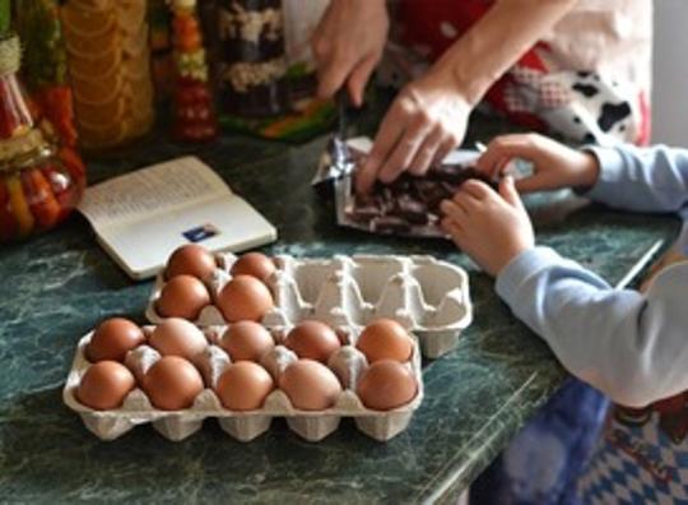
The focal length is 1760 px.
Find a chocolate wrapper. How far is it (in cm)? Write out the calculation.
Location: (398, 195)
Opposite edges: (314, 184), (493, 185)
Size in pixels = √((493 - 314)² + (185 - 184)²) = 179 px
Physical size ≈ 15.7 cm
Distance from the camera = focal length · physical size / size in pixels = 1760 · 15.7 / 179 = 154.4 cm
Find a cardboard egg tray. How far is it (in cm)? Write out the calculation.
Location: (251, 418)
Opposite edges: (63, 395), (422, 395)
Size in pixels = 422 - 63 = 359 px
Physical size ≈ 25.9 cm
Distance from the camera = focal length · physical size / size in pixels = 1760 · 25.9 / 359 = 127.0 cm
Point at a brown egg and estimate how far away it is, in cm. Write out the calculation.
Location: (310, 385)
Opposite edges: (282, 374), (338, 397)
Size in pixels = √((338 - 282)² + (397 - 374)²) = 61 px
Physical size ≈ 4.3 cm
Distance from the camera = focal length · physical size / size in pixels = 1760 · 4.3 / 61 = 124.1 cm
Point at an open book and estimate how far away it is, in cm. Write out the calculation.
Location: (171, 216)
Opposite edges: (84, 213), (260, 216)
Size in pixels = √((260 - 84)² + (216 - 213)²) = 176 px
Physical size ≈ 15.5 cm
Distance from the camera = focal length · physical size / size in pixels = 1760 · 15.5 / 176 = 155.0 cm
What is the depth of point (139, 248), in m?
1.497
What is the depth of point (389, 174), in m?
1.551
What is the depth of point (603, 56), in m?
1.689
